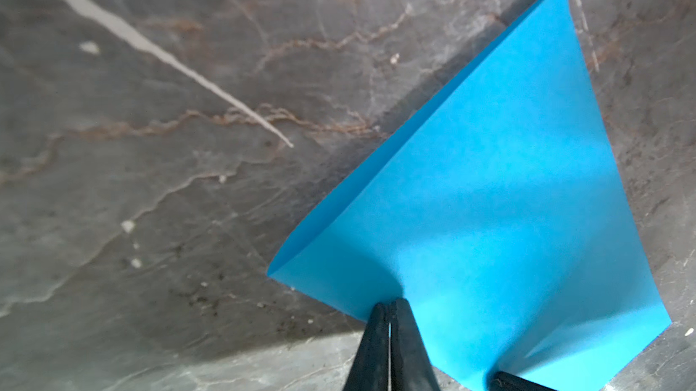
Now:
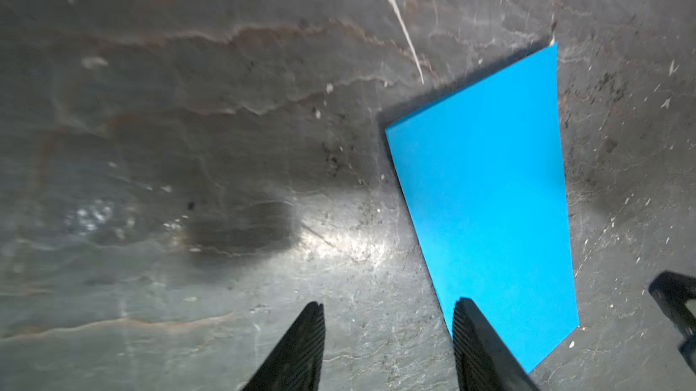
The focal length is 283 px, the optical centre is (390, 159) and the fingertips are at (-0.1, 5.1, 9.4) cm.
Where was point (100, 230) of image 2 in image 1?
out of view
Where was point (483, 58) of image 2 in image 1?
[399, 53]
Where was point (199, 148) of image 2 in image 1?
out of view
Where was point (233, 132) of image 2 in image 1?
[28, 331]
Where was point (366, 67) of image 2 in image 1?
[169, 172]
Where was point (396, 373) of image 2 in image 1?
out of view
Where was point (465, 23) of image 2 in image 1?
[329, 6]
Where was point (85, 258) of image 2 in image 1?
out of view
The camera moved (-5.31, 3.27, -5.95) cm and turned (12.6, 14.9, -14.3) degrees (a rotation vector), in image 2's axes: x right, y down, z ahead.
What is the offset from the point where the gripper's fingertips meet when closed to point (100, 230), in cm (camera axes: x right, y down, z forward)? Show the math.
Same point in image 1: out of view, so can't triangulate
Depth by eye ≈ 8.5 cm
Right of the camera = (x - centre x) · depth / focal length = (100 - 390) · 8.5 / 283 = -8.7 cm
Down from the camera = (y - centre y) · depth / focal length = (230 - 159) · 8.5 / 283 = 2.1 cm
Offset = (right, down, depth) - fingertips = (-8.7, 2.1, 8.5) - (-0.1, 5.1, 9.4) = (-8.6, -3.0, -0.9) cm
Between the fingers? no
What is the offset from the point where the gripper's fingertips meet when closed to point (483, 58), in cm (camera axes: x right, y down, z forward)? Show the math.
Same point in image 1: (399, 53)
Lens distortion: small
Without the rotation = (399, 53) rotated by (-12.6, -14.9, 14.3) degrees = (344, 114)
Shift in x = 344 - 483 = -139 px
Pixels from centre = 344 - 390 = -46 px
Depth = (focal length · move right - pixels from centre · move ahead) / shift = (283 · (-5.31) - (-46) · (-5.95)) / (-139) = (-1502.73 - 273.7) / (-139) = -1776.43 / (-139) = 12.8 cm
Right of the camera ≈ 4.2 cm
Down from the camera ≈ -4.2 cm
Offset = (right, down, depth) - fingertips = (4.2, -4.2, 12.8) - (-0.1, 5.1, 9.4) = (4.3, -9.3, 3.4) cm
Between the fingers? no
